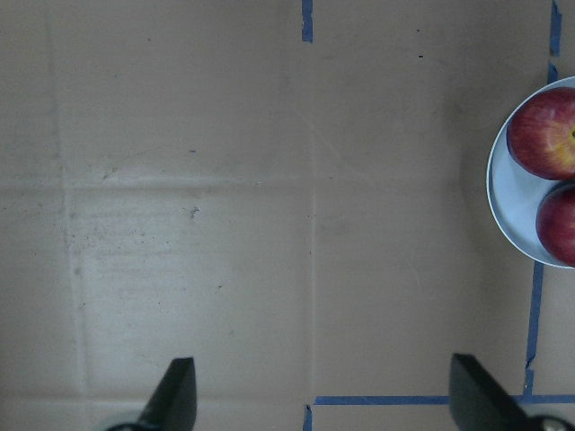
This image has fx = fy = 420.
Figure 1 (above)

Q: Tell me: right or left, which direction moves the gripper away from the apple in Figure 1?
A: Left
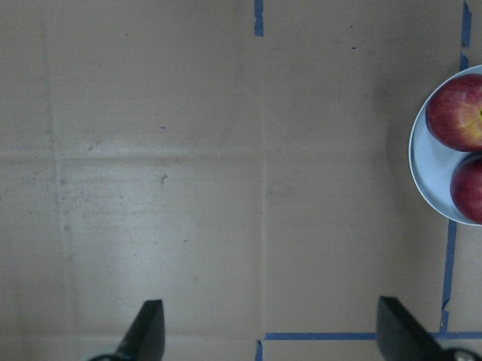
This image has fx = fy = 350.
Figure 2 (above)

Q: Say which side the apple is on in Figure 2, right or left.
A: Right
